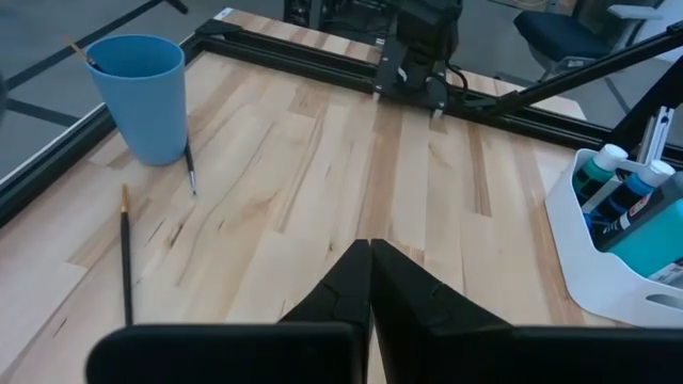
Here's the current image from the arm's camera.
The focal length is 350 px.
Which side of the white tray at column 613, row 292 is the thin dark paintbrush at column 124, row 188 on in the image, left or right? left
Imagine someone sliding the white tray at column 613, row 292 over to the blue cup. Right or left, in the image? left
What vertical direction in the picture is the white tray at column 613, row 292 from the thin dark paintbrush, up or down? down
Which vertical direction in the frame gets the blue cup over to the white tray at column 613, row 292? down
